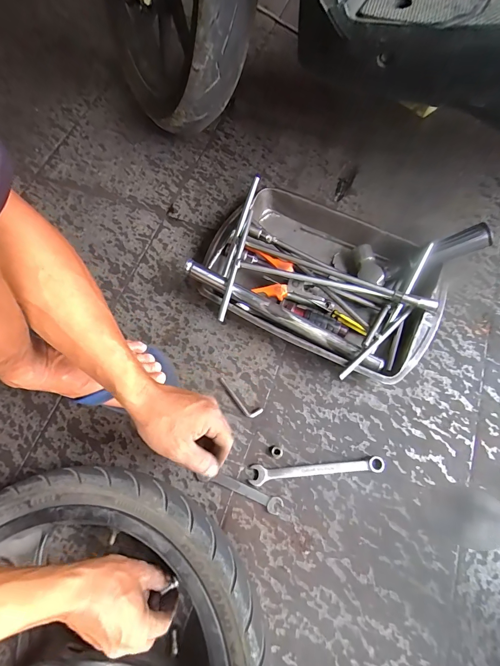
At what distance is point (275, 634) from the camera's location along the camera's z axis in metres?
0.401

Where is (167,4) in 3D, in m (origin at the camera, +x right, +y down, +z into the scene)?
(-0.133, -0.532, 0.535)

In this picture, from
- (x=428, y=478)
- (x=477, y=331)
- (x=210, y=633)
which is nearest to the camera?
(x=210, y=633)

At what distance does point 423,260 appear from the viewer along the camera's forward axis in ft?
1.647

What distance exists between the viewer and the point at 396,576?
0.419 metres

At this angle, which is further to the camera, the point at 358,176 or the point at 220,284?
the point at 358,176

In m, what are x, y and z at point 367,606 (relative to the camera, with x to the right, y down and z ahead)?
(0.146, 0.339, 0.410)

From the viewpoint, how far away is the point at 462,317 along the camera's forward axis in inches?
21.18

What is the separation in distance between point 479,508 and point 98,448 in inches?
20.94

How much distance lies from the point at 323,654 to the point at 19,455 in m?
0.478

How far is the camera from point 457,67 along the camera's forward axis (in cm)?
36.1

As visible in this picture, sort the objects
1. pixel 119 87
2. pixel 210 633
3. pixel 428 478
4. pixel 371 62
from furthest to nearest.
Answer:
1. pixel 119 87
2. pixel 428 478
3. pixel 371 62
4. pixel 210 633

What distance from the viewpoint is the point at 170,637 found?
396 millimetres

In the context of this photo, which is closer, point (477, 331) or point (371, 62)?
point (371, 62)

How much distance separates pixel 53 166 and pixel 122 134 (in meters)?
0.157

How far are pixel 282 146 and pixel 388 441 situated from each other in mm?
588

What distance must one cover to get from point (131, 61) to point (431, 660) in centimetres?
108.3

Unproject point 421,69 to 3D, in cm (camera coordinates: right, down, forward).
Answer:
(20.1, -30.8, 38.6)

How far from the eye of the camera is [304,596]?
0.415m

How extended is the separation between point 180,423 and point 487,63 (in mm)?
501

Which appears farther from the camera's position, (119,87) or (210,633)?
(119,87)

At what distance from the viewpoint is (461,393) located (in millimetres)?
496

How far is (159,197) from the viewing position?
63.9 centimetres
